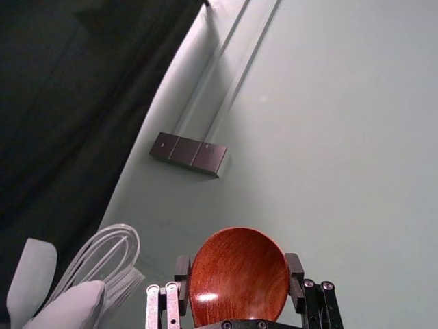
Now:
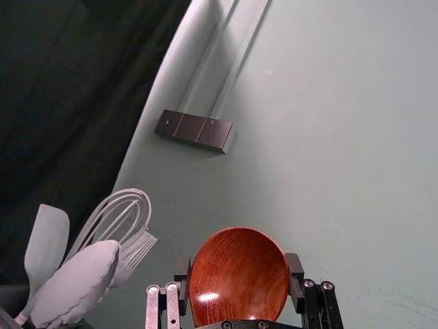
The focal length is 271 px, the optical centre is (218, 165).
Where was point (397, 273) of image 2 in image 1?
[390, 304]
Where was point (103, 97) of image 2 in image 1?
[100, 119]
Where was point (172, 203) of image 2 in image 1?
[165, 226]
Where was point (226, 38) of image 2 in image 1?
[222, 65]
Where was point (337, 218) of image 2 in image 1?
[329, 246]
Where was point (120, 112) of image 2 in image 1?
[115, 134]
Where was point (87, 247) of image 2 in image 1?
[72, 288]
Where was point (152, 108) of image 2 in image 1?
[148, 131]
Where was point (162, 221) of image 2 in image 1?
[154, 244]
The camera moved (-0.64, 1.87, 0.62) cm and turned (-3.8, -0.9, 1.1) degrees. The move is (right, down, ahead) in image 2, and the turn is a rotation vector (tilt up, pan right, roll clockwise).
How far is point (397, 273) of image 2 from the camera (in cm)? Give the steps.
Match in image 1: (390, 304)
Lens distortion: small
Without the rotation = (390, 304) rotated by (3.8, 0.9, -1.1) degrees = (393, 280)
Shift in y = 280 - 273 = 7 px, too small to triangulate
Estimated depth ≈ 56.3 cm
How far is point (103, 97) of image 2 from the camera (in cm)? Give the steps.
Match in image 1: (100, 119)
Lens distortion: small
Without the rotation = (100, 119) rotated by (3.8, 0.9, -1.1) degrees = (102, 103)
Shift in y = 103 - 97 = 6 px, too small to triangulate
Estimated depth ≈ 82.7 cm
